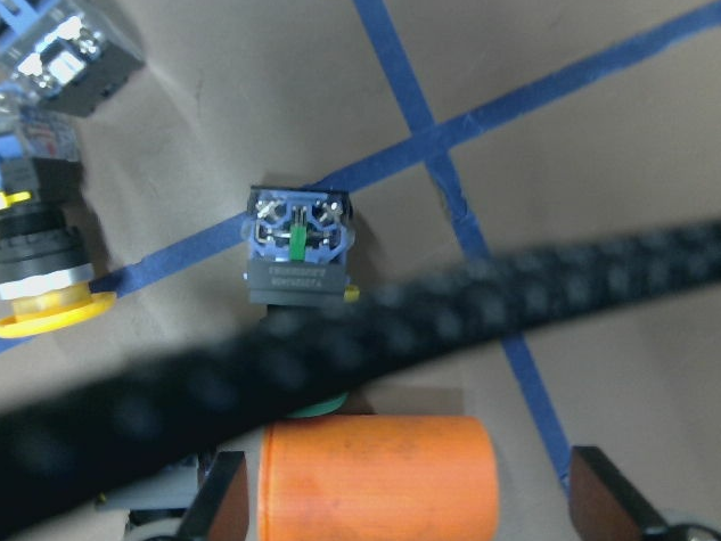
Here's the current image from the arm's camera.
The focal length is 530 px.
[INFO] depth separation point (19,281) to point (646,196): 4 centimetres
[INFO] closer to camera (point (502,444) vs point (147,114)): point (147,114)
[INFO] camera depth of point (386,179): 20 centimetres
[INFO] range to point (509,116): 20 centimetres
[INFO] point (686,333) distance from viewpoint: 22 centimetres
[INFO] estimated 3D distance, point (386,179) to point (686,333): 14 centimetres
